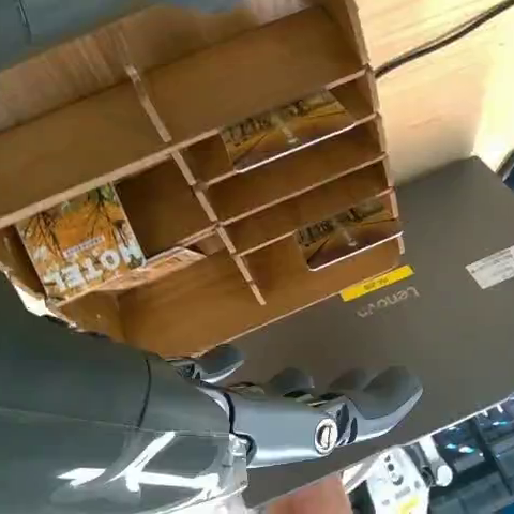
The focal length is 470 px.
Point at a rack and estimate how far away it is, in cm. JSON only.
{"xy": [134, 138], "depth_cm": 22.2}
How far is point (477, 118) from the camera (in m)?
0.470
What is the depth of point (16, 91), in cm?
22.6
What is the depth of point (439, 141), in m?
0.483
